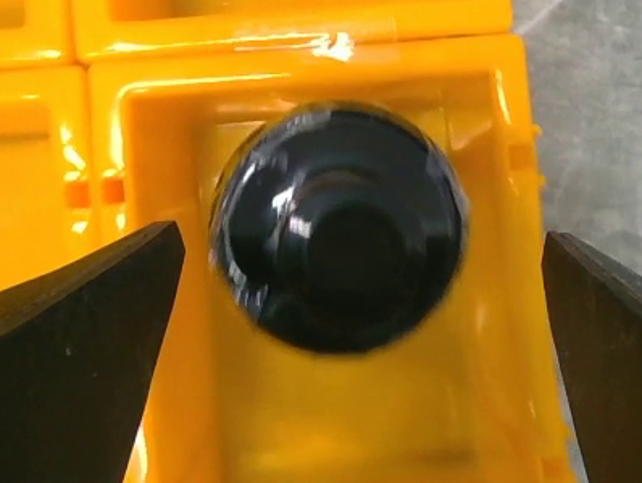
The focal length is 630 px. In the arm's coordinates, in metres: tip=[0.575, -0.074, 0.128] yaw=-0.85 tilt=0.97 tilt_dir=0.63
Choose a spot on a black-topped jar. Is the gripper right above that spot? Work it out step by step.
Black-topped jar: pixel (341, 223)
Going straight down, the gripper lands at: (361, 242)
Offset right in the image ≈ -0.007 m
Offset up in the image ≈ 0.005 m
Image right, in the arm's axes = (cos(yaw), sin(yaw)) = (cos(-0.85), sin(-0.85)) = (0.660, -0.751)
Image up, in the arm's axes = (-sin(yaw), cos(yaw)) = (0.751, 0.660)
Move = offset right · image right + offset up · image up = -0.007 · (0.660, -0.751) + 0.005 · (0.751, 0.660) = (-0.001, 0.009) m
Target = tip + move = (0.575, -0.074) + (-0.001, 0.009) = (0.574, -0.065) m
Distance to move = √((-0.001)² + 0.009²) = 0.009 m
Lined up (within 0.02 m)? 0.009 < 0.02, so yes
